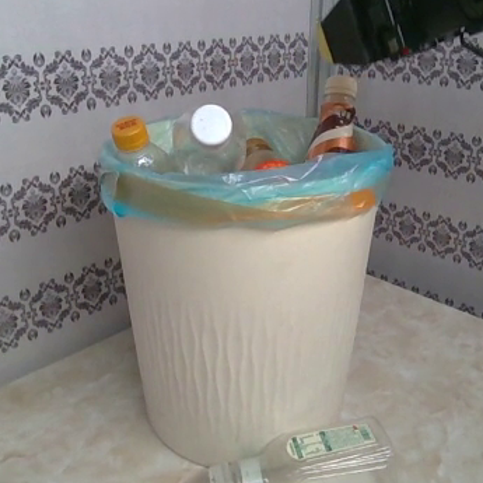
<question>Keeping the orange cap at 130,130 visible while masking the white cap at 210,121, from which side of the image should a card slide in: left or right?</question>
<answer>right</answer>
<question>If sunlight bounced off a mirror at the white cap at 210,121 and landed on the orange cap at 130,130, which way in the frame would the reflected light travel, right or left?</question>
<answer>left</answer>
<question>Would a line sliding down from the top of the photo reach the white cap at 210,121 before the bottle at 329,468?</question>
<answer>yes</answer>
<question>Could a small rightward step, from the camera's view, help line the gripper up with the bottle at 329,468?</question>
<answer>yes</answer>
